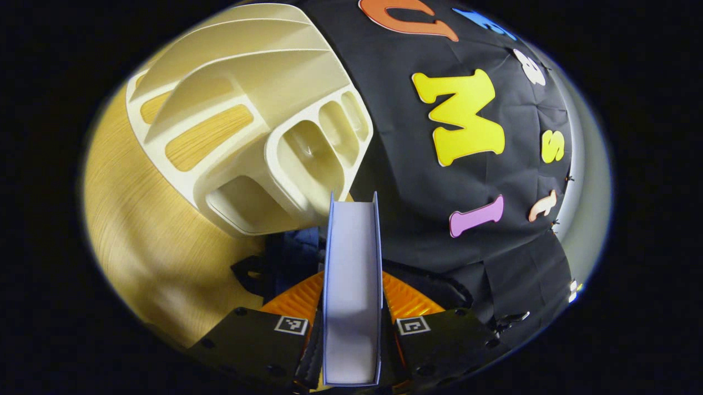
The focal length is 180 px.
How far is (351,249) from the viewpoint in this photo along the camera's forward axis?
119 millimetres

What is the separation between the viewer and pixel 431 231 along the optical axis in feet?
2.256

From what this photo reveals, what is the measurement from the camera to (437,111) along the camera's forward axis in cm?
42.6

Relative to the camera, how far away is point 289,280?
196mm

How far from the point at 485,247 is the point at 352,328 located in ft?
3.011

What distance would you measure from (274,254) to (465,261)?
0.846 m

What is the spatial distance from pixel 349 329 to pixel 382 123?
0.516 m

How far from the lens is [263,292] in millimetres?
170

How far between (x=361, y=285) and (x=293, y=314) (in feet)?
0.162

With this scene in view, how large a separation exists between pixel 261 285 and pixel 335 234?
0.482ft

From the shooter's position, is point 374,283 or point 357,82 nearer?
point 374,283

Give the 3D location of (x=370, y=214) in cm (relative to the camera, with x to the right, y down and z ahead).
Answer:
(1.5, 1.5, 13.7)

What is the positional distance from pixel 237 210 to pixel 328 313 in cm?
14.0

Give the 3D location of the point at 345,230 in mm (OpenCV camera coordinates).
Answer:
(-4, 28, 128)

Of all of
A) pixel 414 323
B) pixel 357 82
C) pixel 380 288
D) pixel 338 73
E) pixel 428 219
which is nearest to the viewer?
pixel 414 323

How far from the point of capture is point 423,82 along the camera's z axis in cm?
37.5

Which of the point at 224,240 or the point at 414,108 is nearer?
the point at 224,240

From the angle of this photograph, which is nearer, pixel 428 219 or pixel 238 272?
pixel 238 272

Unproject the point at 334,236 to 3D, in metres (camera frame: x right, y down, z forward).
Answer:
(-0.012, 0.032, 0.125)

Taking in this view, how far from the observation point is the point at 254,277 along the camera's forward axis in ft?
0.572

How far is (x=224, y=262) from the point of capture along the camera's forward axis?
0.516 ft

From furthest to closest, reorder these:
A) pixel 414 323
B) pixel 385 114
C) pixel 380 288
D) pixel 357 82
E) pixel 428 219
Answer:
1. pixel 428 219
2. pixel 385 114
3. pixel 357 82
4. pixel 380 288
5. pixel 414 323

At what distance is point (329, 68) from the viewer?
0.201 metres
